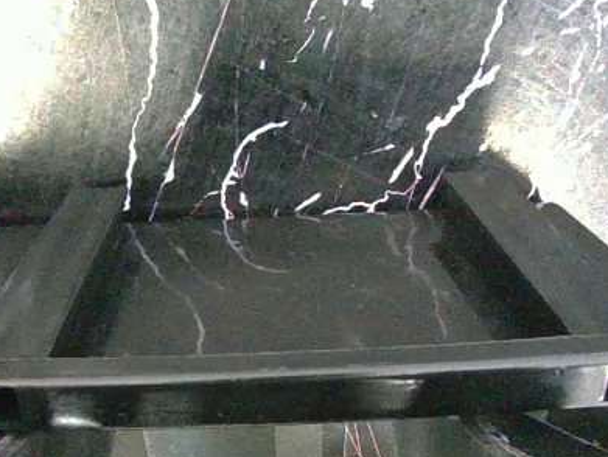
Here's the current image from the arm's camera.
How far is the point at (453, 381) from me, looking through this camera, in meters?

0.091 m

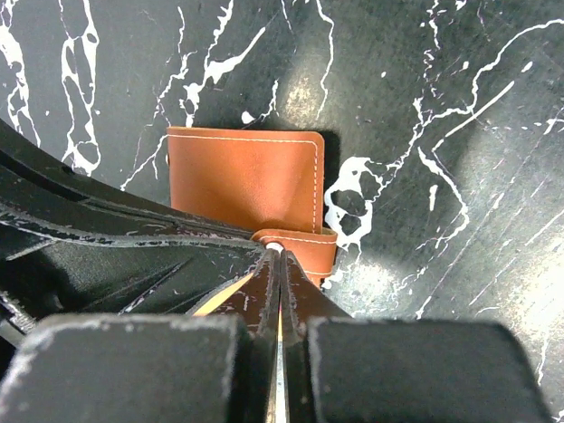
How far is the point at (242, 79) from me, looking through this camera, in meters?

0.164 m

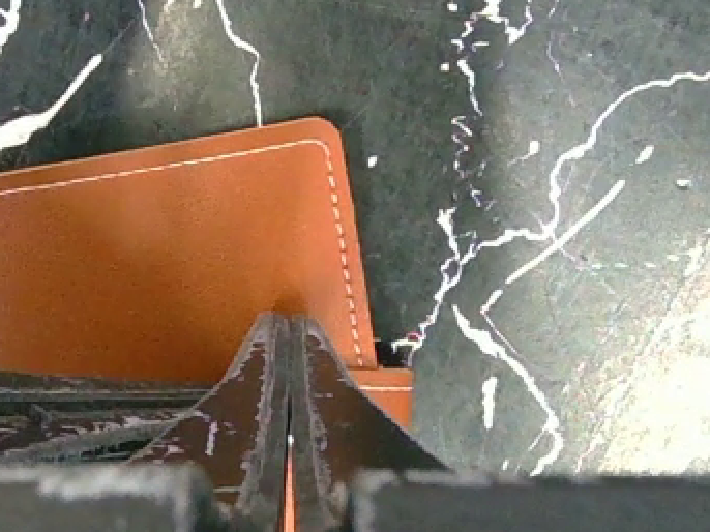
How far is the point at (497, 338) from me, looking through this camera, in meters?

0.164 m

